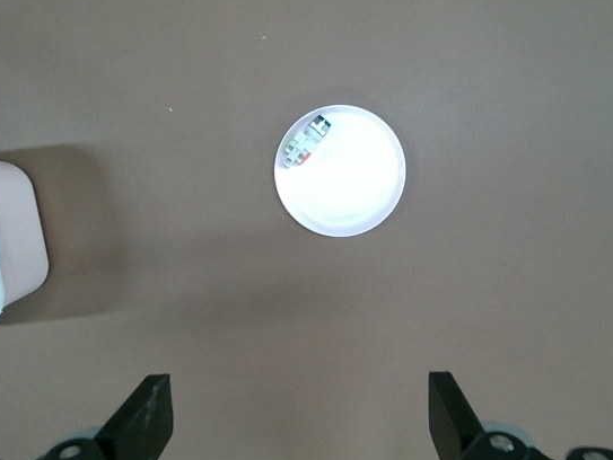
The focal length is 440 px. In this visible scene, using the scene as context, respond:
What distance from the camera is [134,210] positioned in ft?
2.155

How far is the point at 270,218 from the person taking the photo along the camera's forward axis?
0.645 meters

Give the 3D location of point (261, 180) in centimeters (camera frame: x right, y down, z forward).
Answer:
(-6.5, -7.1, 63.8)

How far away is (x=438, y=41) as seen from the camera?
594mm

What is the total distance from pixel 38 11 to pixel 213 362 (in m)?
0.566

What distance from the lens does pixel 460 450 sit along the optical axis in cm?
11.4

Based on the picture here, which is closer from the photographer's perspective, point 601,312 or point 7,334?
point 601,312

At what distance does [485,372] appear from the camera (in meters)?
0.658

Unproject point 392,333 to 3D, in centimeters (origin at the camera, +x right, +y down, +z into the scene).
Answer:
(13.0, 15.6, 65.8)

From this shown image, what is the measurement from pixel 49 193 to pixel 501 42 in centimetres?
68.9

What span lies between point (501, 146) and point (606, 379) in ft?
1.304

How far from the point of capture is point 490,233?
62.7 centimetres

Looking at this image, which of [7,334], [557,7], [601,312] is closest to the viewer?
[557,7]

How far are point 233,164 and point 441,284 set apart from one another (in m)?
0.355

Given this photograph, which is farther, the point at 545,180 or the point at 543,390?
the point at 543,390

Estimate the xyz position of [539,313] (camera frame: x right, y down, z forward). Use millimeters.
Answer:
(350, 127, 639)

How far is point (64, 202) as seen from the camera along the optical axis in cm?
66.2

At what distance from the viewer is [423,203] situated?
627 millimetres

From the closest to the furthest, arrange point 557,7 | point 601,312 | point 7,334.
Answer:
point 557,7 → point 601,312 → point 7,334

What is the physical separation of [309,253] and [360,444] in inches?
12.51

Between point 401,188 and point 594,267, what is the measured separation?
31.5cm

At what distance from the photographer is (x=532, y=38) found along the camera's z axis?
1.919 ft

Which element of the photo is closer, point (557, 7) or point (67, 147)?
point (557, 7)
